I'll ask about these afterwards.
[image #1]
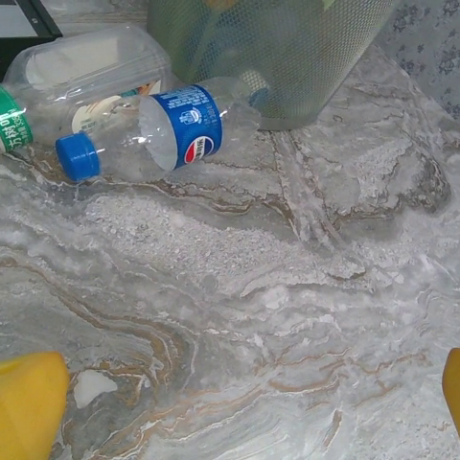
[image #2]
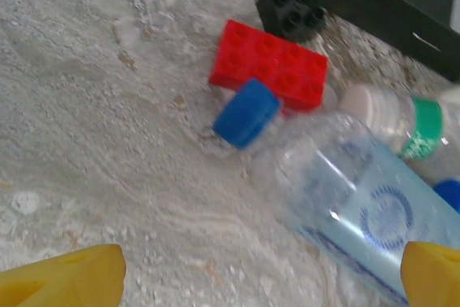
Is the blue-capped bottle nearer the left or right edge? right
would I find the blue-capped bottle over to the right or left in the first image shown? left
